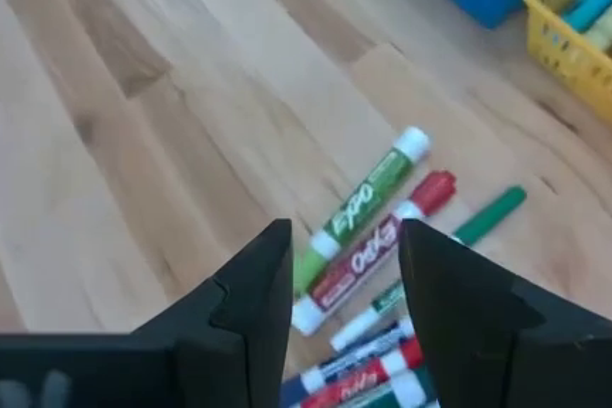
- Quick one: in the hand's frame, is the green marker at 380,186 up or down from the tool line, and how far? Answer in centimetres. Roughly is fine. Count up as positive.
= -5
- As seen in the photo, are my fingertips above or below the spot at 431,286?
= Above
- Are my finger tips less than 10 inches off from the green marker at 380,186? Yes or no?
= Yes
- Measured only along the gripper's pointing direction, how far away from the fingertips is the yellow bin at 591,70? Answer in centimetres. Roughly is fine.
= 15
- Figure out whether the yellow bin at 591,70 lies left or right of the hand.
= right
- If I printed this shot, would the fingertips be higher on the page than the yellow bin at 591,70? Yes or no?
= No
